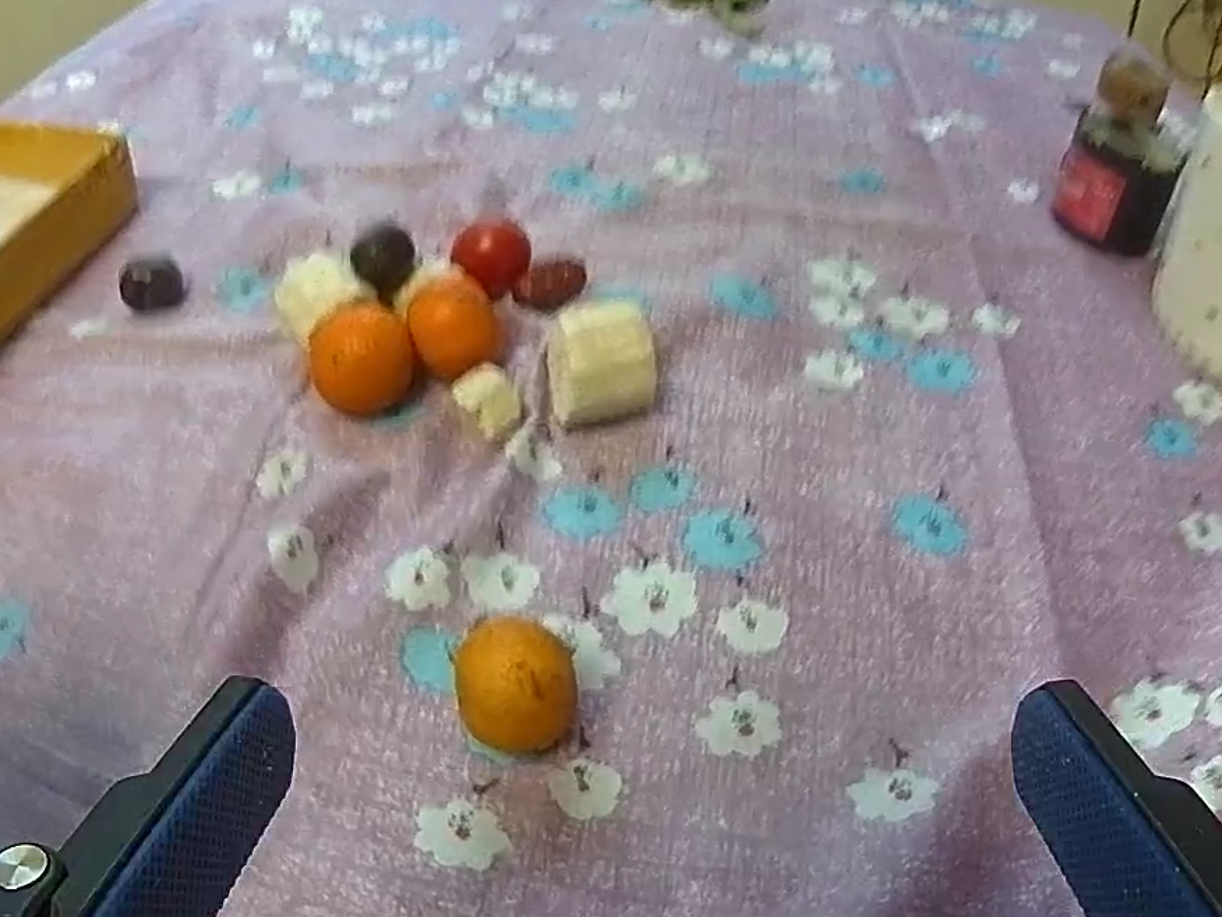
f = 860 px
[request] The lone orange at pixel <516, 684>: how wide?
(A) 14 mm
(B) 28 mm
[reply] B
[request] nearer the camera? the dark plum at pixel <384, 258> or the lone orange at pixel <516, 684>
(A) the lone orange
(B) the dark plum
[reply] A
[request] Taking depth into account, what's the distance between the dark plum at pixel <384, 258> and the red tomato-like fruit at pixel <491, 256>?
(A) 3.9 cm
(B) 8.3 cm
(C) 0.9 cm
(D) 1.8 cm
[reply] A
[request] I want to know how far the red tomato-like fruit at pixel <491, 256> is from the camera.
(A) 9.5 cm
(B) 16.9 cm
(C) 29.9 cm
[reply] C
